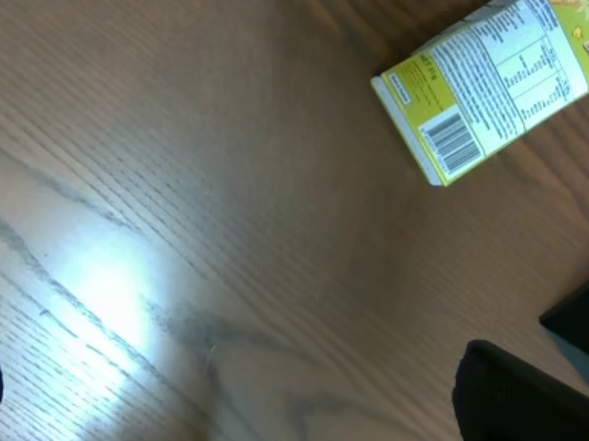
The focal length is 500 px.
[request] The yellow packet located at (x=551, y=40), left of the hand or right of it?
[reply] right
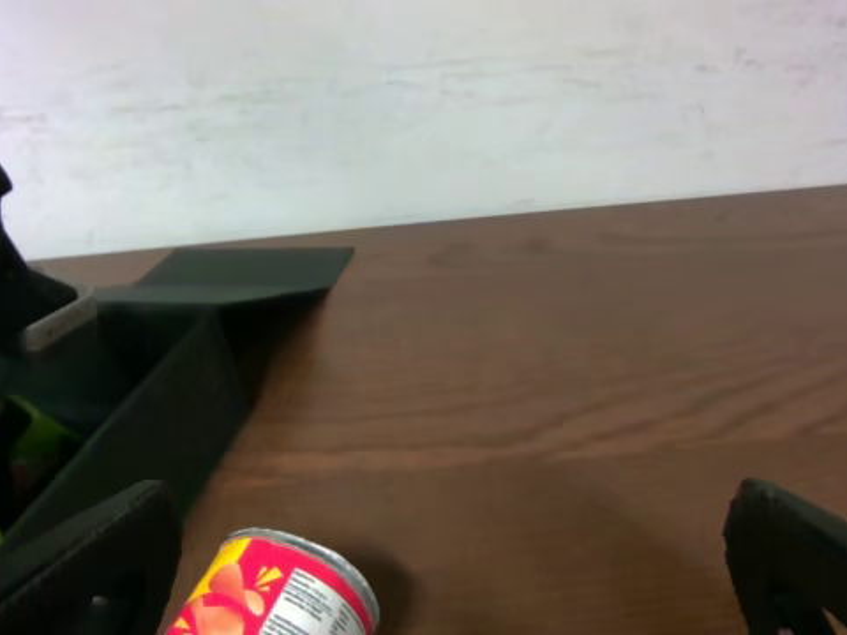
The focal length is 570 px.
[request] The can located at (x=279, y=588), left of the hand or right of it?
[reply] left
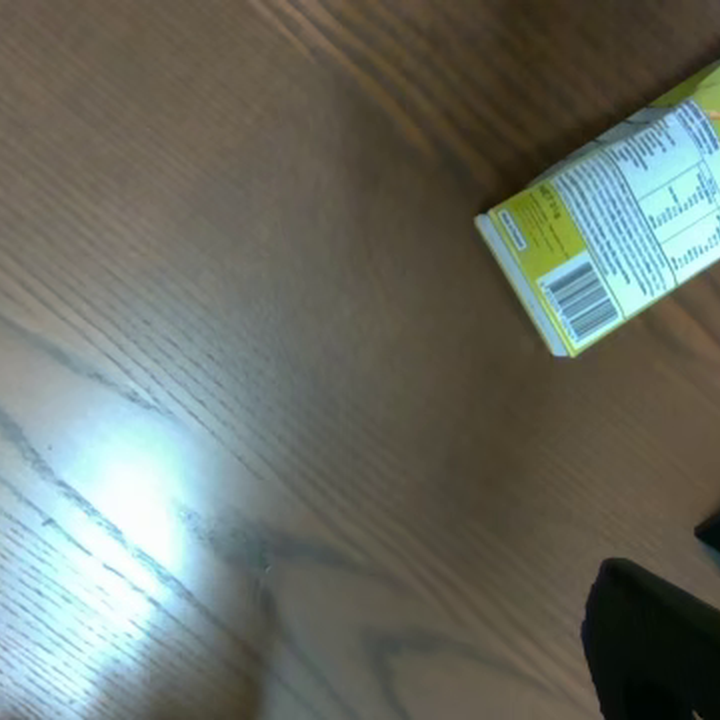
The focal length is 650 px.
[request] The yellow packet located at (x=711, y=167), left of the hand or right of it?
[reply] right
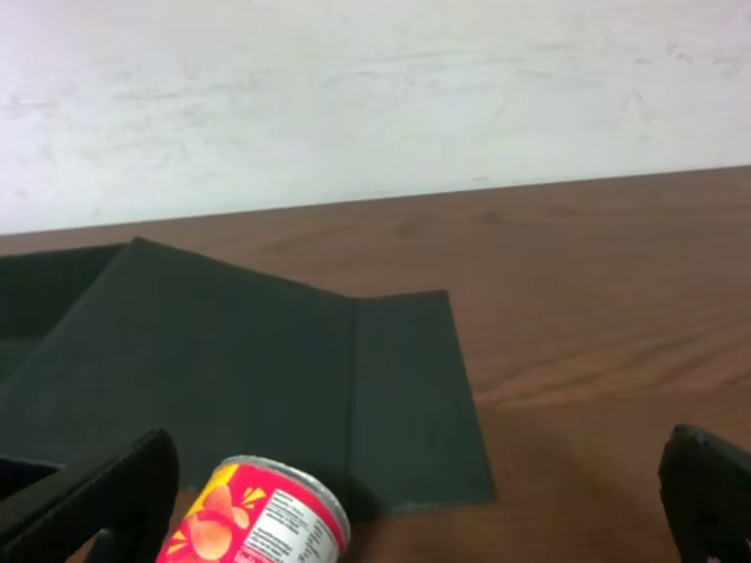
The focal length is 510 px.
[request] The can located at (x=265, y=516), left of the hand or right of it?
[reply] left
